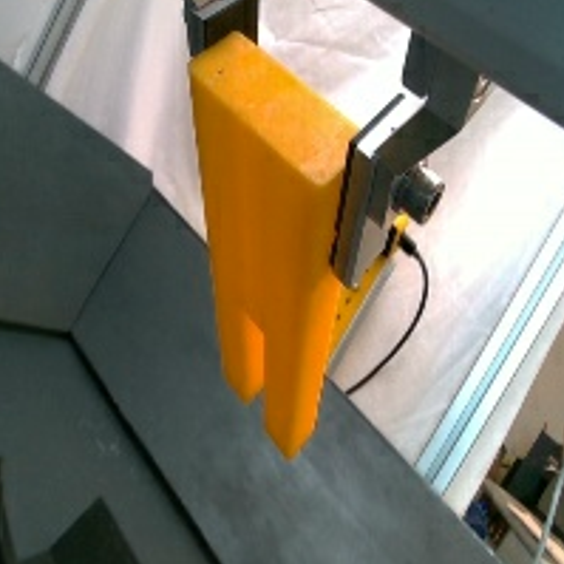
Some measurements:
Operator: camera to the spot at (188, 497) distance pls
Use centimeters. No need to be exact. Answer in JSON.
Robot: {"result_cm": 42}
Operator: Estimate how far from the lens the spot at (537, 341) is. Use centimeters. No need to be exact. Answer in JSON.
Robot: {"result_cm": 53}
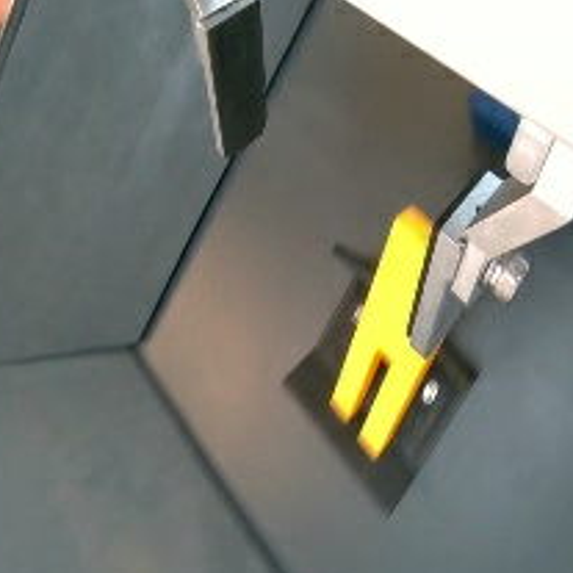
Operator: camera to the spot at (372, 76) distance pls
Use centimeters. No need to be exact. Answer in JSON.
Robot: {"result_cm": 39}
Operator: Estimate how far from the lens the spot at (350, 170) is. Use centimeters. No need to be exact. Answer in JSON.
Robot: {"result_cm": 40}
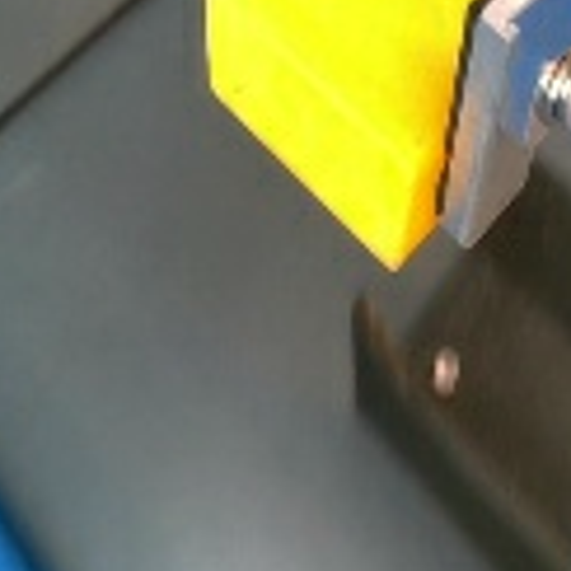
Operator: camera to the spot at (549, 503) distance pls
Use centimeters. No need to be exact. Answer in JSON.
Robot: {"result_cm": 28}
Operator: Estimate how far from the lens the spot at (217, 376) is. Use centimeters. No need to be exact. Answer in JSON.
Robot: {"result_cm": 32}
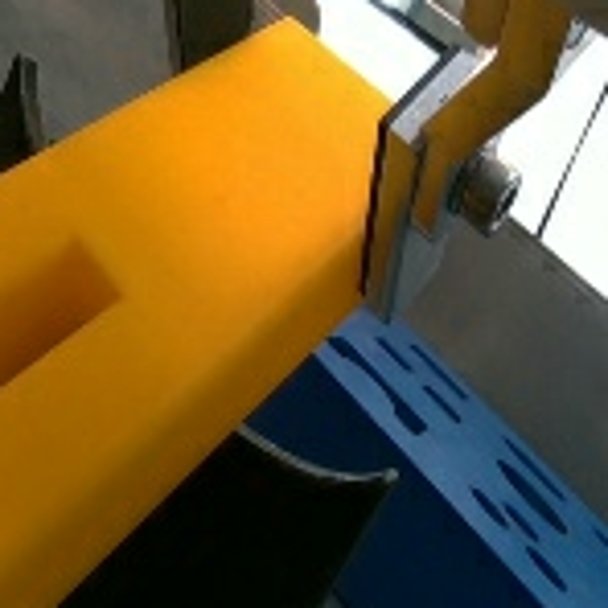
Operator: camera to the spot at (260, 104) distance pls
Use centimeters. No need to be exact. Answer in JSON.
Robot: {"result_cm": 14}
Operator: Estimate how far from the lens the spot at (322, 55) is. Use centimeters. No need to be exact. Answer in JSON.
Robot: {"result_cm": 15}
